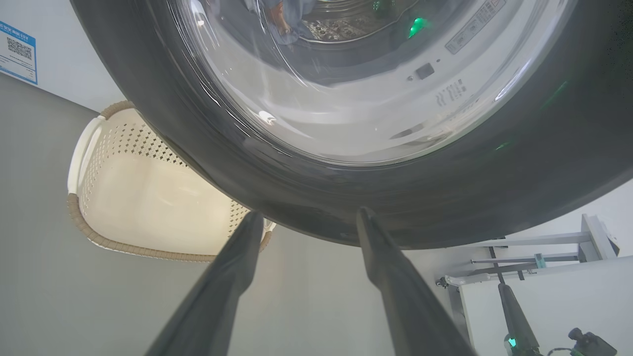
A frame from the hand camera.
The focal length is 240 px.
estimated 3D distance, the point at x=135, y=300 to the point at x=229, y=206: 0.240 m
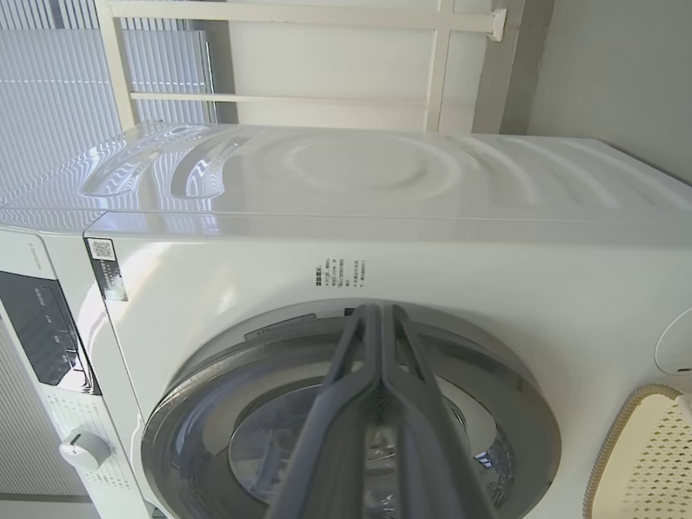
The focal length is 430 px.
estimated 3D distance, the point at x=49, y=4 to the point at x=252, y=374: 1.105 m
